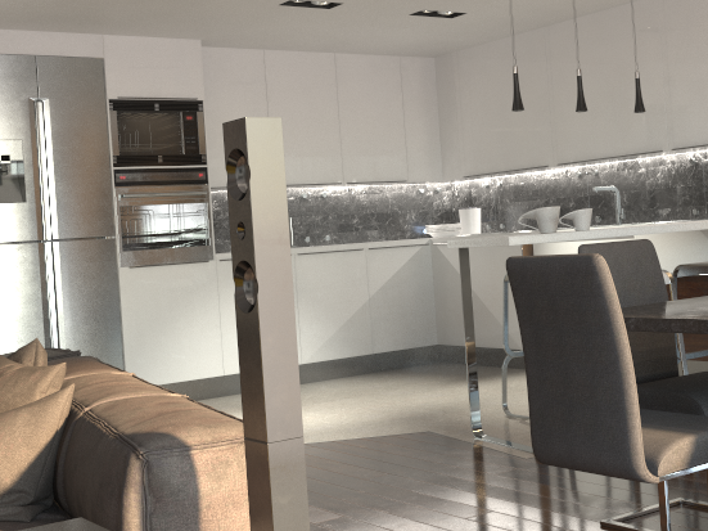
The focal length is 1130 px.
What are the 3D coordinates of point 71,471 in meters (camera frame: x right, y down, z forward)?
(-0.67, 0.49, 2.81)

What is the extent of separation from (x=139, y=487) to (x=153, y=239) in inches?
220

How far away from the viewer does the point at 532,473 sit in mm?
4748

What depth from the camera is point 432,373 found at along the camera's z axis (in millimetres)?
8419

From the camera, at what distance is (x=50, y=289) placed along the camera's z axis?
7515 millimetres

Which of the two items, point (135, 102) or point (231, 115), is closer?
point (135, 102)

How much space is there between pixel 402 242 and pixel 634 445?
6216mm

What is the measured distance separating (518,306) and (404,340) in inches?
233

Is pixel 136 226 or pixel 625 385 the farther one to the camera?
pixel 136 226

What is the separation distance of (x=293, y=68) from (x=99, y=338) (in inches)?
99.5

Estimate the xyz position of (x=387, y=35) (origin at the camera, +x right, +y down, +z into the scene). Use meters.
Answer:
(0.24, -1.68, 8.20)

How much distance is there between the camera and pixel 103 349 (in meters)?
7.64

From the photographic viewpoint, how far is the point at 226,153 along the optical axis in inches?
83.0

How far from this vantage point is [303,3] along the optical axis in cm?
707

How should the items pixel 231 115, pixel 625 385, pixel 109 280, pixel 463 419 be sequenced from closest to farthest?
pixel 625 385, pixel 463 419, pixel 109 280, pixel 231 115

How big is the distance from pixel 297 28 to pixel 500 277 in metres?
2.30

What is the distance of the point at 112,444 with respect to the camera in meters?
2.52

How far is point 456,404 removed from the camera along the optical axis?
6.82 meters

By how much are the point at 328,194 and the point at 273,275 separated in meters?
7.16

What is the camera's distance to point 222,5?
6917mm

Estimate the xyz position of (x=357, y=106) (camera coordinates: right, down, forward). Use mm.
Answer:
(34, -1263, 8966)

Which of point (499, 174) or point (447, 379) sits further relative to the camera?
point (499, 174)

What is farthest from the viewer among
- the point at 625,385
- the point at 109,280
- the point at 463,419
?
the point at 109,280
